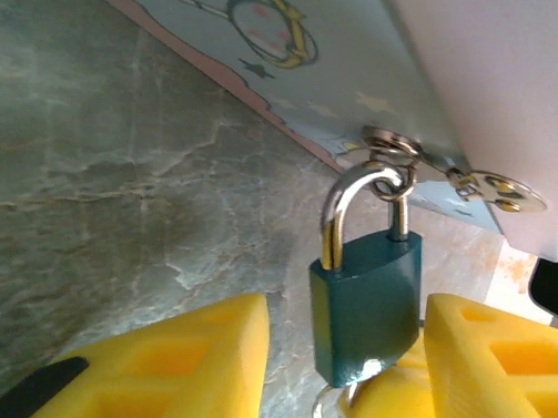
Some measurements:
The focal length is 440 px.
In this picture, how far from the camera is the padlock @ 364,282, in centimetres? 8 cm or so.
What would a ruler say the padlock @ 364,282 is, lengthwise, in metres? About 0.04 m, I think.
